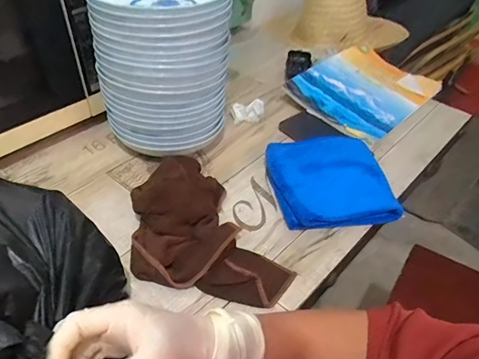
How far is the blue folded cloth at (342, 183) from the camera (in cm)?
58.8
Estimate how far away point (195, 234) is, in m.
0.498
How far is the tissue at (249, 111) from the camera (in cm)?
70.0
